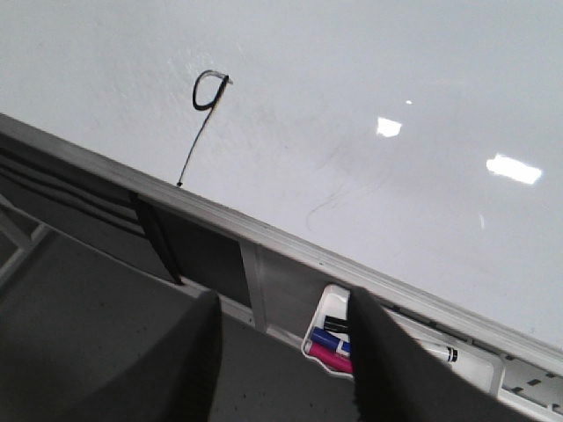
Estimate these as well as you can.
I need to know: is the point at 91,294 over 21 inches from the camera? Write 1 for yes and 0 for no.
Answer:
1
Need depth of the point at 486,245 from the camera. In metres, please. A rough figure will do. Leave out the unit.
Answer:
0.31
